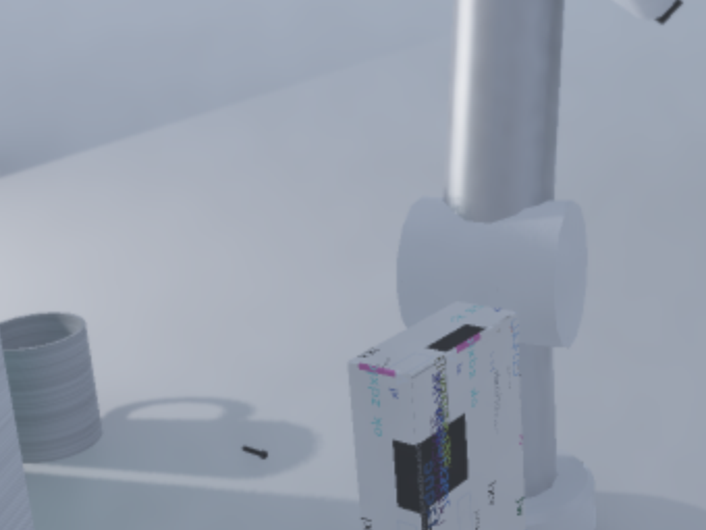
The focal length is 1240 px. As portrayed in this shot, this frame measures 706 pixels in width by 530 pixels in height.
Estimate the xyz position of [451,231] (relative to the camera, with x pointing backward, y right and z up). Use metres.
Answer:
(-0.672, 0.053, 0.018)

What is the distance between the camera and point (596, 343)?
101.5 centimetres

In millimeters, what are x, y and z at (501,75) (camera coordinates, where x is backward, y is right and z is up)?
(-669, 80, 101)

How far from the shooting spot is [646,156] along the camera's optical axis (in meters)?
1.604

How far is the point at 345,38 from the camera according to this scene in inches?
115.92

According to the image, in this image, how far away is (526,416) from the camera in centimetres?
69.5

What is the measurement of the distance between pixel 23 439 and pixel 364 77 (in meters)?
1.593

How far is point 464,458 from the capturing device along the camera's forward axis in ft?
1.913

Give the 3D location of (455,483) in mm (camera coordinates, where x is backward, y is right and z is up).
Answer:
(-580, 48, -102)

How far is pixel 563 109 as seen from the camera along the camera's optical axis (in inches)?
76.38

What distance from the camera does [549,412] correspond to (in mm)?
706

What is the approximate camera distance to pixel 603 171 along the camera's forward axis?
5.085ft

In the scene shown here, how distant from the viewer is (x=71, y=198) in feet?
5.369
